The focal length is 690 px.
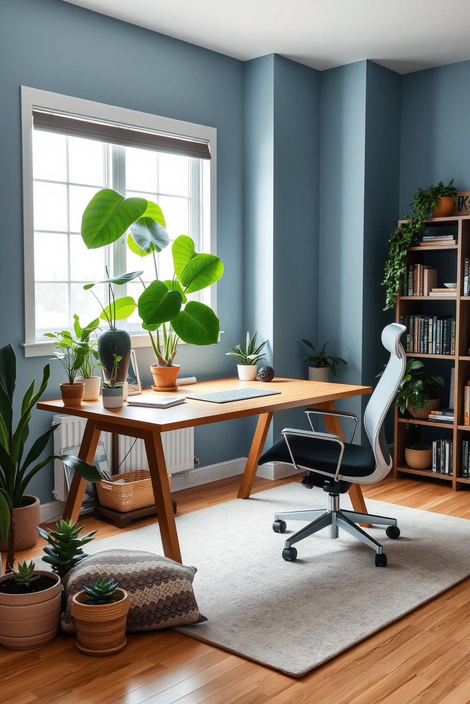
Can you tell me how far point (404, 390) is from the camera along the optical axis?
4.50 metres

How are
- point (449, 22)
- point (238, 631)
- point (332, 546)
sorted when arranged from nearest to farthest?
point (238, 631) < point (332, 546) < point (449, 22)

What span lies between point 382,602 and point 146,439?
3.70ft

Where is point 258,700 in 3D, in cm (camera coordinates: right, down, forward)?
(7, 103, 204)

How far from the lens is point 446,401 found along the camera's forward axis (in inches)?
190

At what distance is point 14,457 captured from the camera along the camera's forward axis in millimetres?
2729

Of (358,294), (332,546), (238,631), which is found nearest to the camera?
(238,631)

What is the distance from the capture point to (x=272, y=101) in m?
4.46

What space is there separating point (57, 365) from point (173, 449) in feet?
2.97

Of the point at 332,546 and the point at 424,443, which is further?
the point at 424,443

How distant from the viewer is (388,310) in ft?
16.3

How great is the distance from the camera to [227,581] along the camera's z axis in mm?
2869

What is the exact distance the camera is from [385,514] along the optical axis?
377cm

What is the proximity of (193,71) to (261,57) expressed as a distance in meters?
0.52

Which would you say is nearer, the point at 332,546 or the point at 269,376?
the point at 332,546

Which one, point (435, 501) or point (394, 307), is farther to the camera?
point (394, 307)

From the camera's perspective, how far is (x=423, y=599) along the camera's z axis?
8.82ft

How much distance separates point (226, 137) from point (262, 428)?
1.92 m

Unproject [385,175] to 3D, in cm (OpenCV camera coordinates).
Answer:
(106, -123, 483)

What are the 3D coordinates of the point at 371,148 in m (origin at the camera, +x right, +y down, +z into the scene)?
(0.92, -1.38, 4.67)

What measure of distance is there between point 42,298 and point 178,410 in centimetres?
114

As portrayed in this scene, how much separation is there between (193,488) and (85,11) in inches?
111

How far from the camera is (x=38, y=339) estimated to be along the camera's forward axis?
11.9ft
